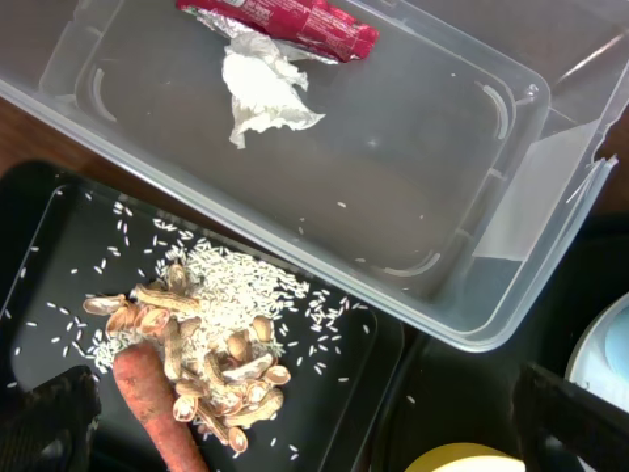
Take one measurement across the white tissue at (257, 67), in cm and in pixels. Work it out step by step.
Physical span ≈ 6.2 cm
Opposite edges: (246, 31), (277, 128)
Span in the image = √((277 − 246)² + (128 − 31)²) = 102 px
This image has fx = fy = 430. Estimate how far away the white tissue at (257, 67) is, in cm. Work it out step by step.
Depth = focal length × physical span / span in the image = 430 × 6.2 / 102 = 26.1 cm
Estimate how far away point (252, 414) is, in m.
0.29
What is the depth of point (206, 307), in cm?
29.4
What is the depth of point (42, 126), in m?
0.31
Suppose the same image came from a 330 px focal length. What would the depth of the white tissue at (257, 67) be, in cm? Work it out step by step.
Depth = focal length × physical span / span in the image = 330 × 6.2 / 102 = 20.1 cm
